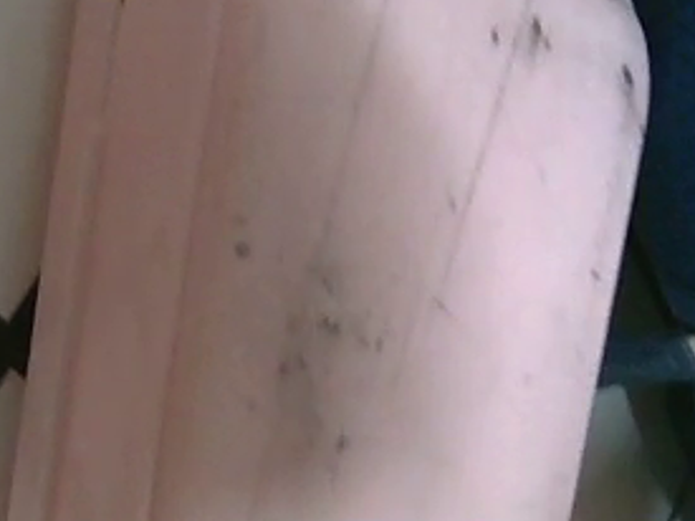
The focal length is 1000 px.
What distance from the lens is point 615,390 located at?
0.23 meters

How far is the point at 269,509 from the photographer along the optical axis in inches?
4.28

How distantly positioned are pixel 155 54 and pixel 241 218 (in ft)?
0.06

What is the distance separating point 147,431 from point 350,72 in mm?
43

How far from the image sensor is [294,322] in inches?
4.20

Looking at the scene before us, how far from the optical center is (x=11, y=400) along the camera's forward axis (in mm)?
110

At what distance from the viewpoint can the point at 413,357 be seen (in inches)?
4.79

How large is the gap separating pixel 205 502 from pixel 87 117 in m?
0.04

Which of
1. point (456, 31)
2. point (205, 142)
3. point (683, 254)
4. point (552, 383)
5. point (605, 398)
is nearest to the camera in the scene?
point (205, 142)

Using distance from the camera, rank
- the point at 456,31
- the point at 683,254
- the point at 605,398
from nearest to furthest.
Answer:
the point at 456,31 → the point at 683,254 → the point at 605,398

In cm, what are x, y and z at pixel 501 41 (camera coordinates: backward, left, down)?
(-12.5, -1.8, -2.6)

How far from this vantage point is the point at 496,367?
0.13 m

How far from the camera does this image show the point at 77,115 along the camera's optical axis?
0.354ft

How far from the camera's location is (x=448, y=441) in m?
0.13

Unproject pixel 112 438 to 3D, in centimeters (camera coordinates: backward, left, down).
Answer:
(-10.2, 2.5, 1.9)

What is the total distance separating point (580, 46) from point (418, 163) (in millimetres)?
34

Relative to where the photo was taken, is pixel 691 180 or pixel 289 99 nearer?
pixel 289 99

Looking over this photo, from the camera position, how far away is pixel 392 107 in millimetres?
113

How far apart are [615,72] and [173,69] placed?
0.07m

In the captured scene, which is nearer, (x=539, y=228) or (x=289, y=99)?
(x=289, y=99)

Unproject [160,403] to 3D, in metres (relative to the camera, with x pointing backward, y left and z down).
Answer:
(-0.100, 0.019, 0.015)

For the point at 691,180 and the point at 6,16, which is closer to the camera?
the point at 6,16
